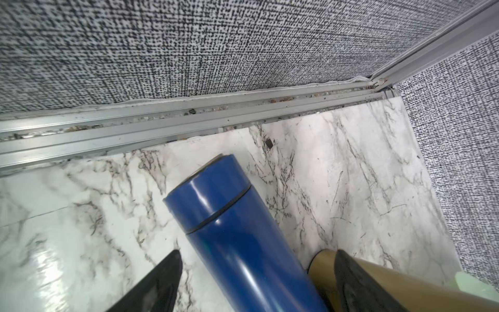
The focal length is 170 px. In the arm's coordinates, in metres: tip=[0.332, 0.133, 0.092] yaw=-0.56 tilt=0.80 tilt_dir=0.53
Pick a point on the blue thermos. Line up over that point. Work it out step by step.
Blue thermos: pixel (243, 243)
Spot straight below the gripper: (237, 245)
Gap right in the picture ≈ 0.003 m
Gap up in the picture ≈ 0.002 m
Picture right, in the arm's axes = (cos(yaw), sin(yaw)) = (cos(-0.56), sin(-0.56)) = (0.847, -0.531)
Picture up, in the arm's axes = (-sin(yaw), cos(yaw)) = (0.531, 0.847)
Move = gap right * picture right + gap up * picture up = 0.003 * (0.847, -0.531) + 0.002 * (0.531, 0.847) = (0.004, 0.000) m
New position = tip + move = (0.332, 0.133) + (0.004, 0.000) = (0.336, 0.133) m
Length of the move = sqrt(0.004^2 + 0.000^2) = 0.004 m
Already lined up (within 0.02 m)? 0.004 < 0.02, so yes
